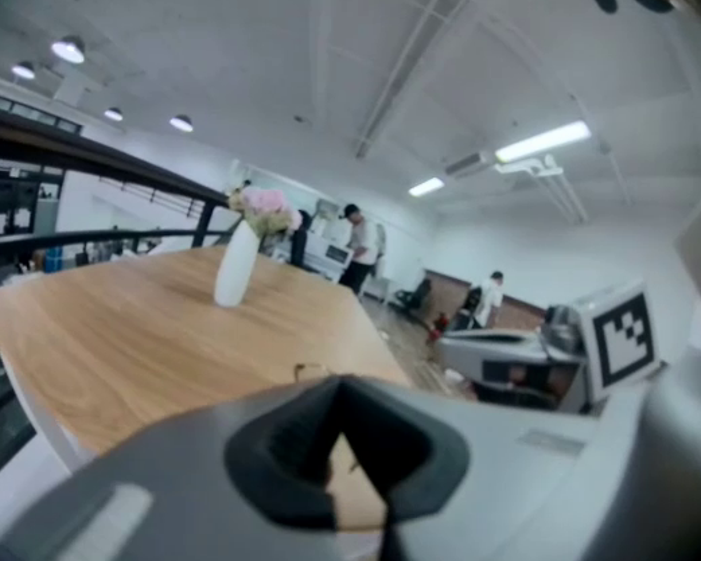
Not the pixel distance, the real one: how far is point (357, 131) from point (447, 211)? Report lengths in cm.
332.2 cm
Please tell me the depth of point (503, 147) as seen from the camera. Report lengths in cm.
185.1 cm
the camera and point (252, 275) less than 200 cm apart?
yes
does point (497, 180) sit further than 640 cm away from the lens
no
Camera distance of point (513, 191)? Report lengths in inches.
118.4 in
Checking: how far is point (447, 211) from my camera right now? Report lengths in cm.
536.6 cm
